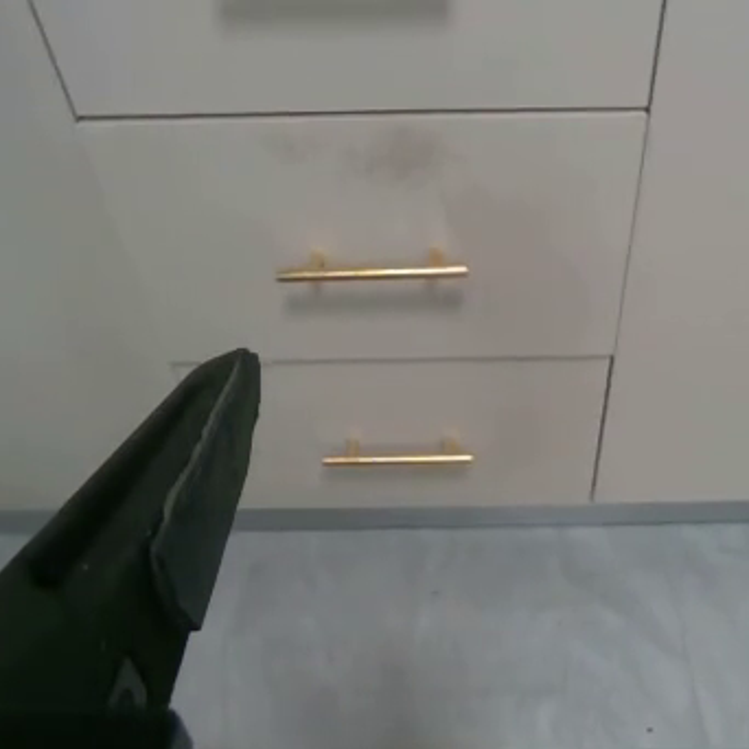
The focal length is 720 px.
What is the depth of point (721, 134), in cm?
50.7
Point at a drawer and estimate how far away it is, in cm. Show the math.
Location: (187, 55)
Endpoints: (55, 58), (653, 58)
Apparent span = 653 - 55 = 598 px
True span: about 38.5 cm
Depth = focal length * true span / apparent span = 720 * 38.5 / 598 = 46.4 cm
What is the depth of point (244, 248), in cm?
55.7
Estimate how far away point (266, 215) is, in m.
0.537
